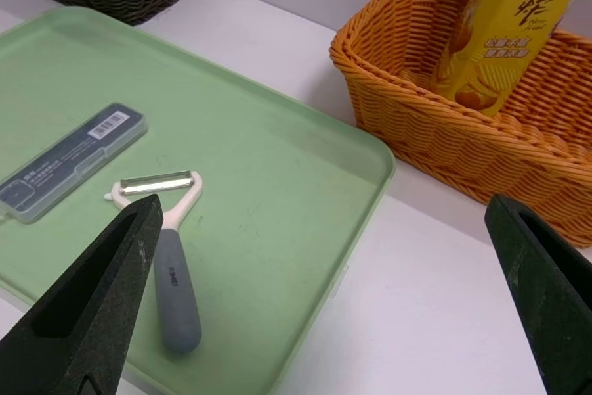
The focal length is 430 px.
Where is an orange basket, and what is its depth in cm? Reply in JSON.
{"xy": [453, 144], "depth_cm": 32.5}
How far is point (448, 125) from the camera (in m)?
0.294
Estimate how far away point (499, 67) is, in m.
0.326
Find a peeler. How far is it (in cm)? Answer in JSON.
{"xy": [174, 276], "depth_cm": 25.8}
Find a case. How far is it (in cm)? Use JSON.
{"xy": [73, 161], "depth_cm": 31.0}
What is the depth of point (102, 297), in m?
0.080
